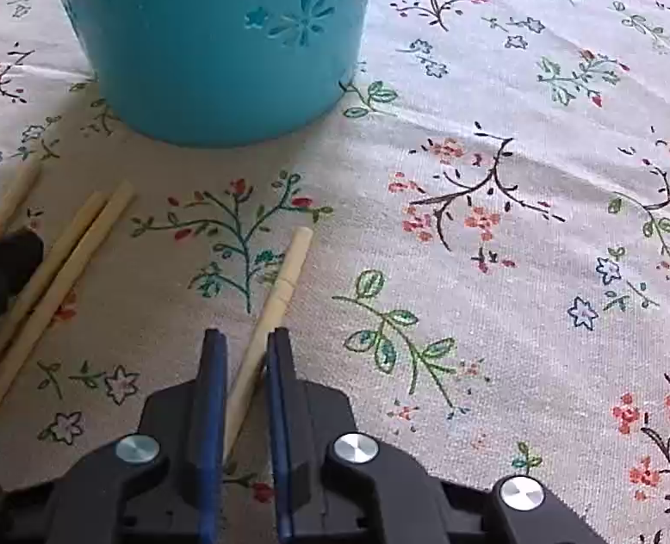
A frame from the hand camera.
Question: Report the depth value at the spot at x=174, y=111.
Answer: 15.2 centimetres

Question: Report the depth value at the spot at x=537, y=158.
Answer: 17.1 centimetres

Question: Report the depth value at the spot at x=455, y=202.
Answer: 16.0 centimetres

